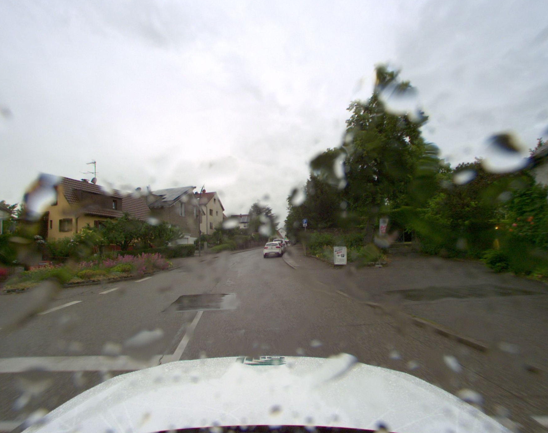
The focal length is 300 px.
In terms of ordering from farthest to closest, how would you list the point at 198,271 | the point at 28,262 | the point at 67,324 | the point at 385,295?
the point at 28,262, the point at 198,271, the point at 385,295, the point at 67,324

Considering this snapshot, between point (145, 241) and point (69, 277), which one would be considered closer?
point (69, 277)

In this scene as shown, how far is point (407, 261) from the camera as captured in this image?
17605mm

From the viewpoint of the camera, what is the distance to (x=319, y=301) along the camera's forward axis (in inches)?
294

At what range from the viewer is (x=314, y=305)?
703 cm

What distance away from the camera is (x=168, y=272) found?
16.1m

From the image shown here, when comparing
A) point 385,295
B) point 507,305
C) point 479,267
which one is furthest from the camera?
point 479,267

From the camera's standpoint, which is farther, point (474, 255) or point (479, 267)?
point (474, 255)

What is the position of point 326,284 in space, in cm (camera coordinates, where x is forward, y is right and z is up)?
(1016, 173, -230)

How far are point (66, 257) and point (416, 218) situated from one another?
1050 inches

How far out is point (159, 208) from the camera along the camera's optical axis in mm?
44136

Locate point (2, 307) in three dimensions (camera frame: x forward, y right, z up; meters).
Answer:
(8.09, -7.94, -2.59)

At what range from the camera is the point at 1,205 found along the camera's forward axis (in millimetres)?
19906

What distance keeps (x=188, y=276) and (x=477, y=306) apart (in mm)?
11639

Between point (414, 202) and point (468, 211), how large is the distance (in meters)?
17.0

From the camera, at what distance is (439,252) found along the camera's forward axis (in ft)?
65.3

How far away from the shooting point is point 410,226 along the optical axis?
21.5 meters

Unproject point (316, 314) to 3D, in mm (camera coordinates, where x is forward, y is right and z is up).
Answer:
(6206, 876, -2031)

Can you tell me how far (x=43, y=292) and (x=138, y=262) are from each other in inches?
178

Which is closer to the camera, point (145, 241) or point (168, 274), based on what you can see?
point (168, 274)

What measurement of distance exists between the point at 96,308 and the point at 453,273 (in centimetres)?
1183

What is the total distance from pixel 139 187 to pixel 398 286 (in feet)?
147

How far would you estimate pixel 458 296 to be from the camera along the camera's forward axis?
23.7ft
